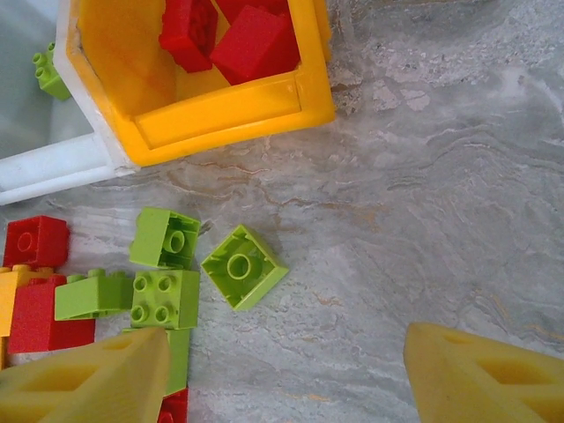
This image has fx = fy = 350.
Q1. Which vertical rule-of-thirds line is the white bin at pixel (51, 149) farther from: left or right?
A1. right

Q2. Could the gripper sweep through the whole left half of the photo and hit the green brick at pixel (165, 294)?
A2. yes

